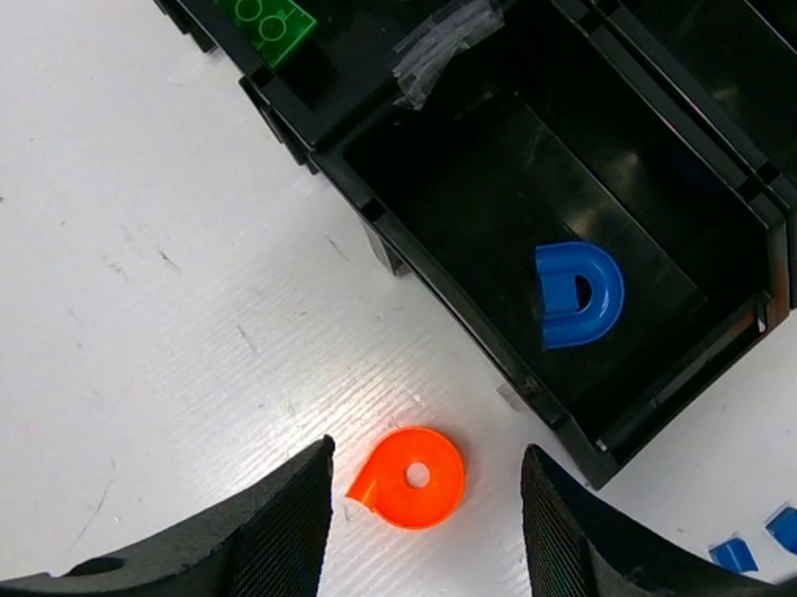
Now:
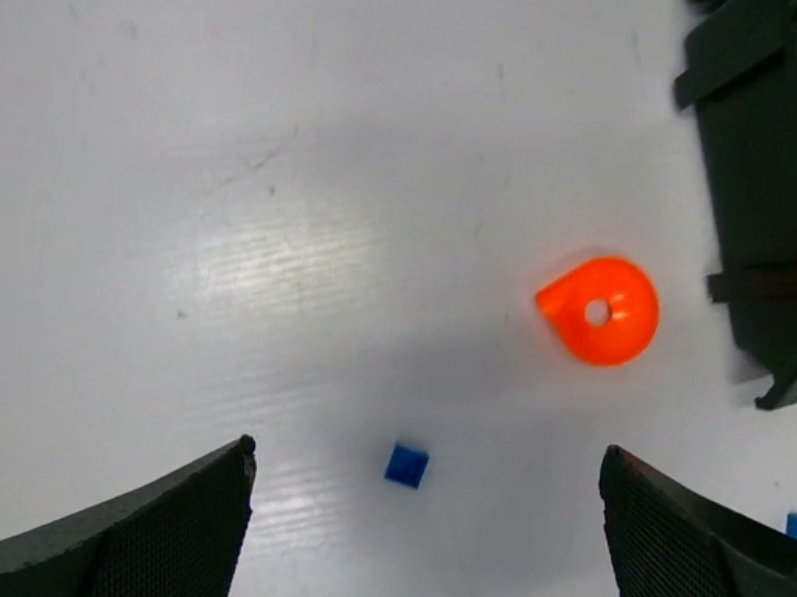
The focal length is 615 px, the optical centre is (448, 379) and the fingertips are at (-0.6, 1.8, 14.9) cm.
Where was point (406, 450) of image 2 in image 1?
out of view
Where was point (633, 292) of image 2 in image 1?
[430, 448]
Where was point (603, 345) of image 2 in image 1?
[429, 502]
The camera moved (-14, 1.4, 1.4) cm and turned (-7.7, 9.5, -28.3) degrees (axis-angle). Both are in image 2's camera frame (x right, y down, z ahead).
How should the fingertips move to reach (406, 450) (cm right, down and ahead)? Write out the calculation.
Same point in image 1: out of view, so can't triangulate
Depth by eye ≈ 27.3 cm
Right of the camera = (x - centre x) * depth / focal length = (406 - 448) * 27.3 / 615 = -1.9 cm
Down from the camera = (y - centre y) * depth / focal length = (450 - 379) * 27.3 / 615 = 3.2 cm
Offset = (right, down, depth) - fingertips = (-1.9, 3.2, 27.3) - (-0.6, 1.8, 14.9) = (-1.3, 1.4, 12.4) cm
Is that point where the fingertips would close? no
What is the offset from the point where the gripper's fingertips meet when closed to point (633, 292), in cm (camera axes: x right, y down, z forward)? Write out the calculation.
Same point in image 1: (430, 448)
Lens distortion: small
With the camera's turn undone = (430, 448) rotated by (7.7, -9.5, 28.3) degrees = (320, 327)
Disparity in x = 320 - 633 = -313 px
Pixels from centre = 320 - 448 = -128 px
Depth = (focal length * move right - pixels from centre * move ahead) / disparity = (615 * (-14) - (-128) * 1.4) / (-313) = (-8610 - (-179.2)) / (-313) = -8430.8 / (-313) = 26.9 cm
Right of the camera = (x - centre x) * depth / focal length = (633 - 448) * 26.9 / 615 = 8.1 cm
Down from the camera = (y - centre y) * depth / focal length = (292 - 379) * 26.9 / 615 = -3.8 cm
Offset = (right, down, depth) - fingertips = (8.1, -3.8, 26.9) - (-0.6, 1.8, 14.9) = (8.7, -5.6, 12.0) cm
Is that point where the fingertips would close? no
